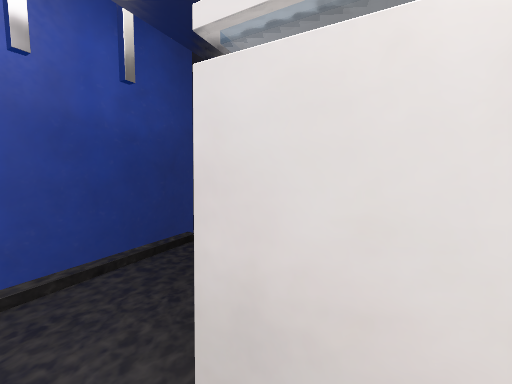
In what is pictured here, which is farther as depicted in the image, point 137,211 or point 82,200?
point 137,211

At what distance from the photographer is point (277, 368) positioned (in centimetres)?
32.8

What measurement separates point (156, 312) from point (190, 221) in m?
2.280

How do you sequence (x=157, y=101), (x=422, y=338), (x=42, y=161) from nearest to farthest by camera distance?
(x=422, y=338)
(x=42, y=161)
(x=157, y=101)

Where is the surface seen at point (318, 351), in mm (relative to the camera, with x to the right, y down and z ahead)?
(83, 212, 294)

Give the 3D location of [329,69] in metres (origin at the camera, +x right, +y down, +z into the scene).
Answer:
(0.086, -0.143, 0.259)

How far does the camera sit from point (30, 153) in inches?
62.84

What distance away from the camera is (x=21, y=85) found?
60.34 inches

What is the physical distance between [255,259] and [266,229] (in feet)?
0.169

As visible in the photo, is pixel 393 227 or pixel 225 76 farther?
pixel 225 76

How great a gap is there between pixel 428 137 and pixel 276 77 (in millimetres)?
188

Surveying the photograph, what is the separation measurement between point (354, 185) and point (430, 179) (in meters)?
0.070

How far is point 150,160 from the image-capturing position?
2.428 metres

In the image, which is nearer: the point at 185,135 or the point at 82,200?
the point at 82,200

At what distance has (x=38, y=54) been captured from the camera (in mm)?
1596

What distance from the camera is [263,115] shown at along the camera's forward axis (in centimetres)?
30.5

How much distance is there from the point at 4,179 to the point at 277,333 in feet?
6.917

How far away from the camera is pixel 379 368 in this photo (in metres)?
0.259

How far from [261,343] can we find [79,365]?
1.883 feet

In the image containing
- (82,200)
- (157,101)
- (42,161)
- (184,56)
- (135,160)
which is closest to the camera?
(42,161)

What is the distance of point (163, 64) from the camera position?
248.3 centimetres

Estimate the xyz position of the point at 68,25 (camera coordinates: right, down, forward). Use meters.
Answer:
(-1.465, -1.301, 1.731)

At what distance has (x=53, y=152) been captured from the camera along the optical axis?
170.7 centimetres
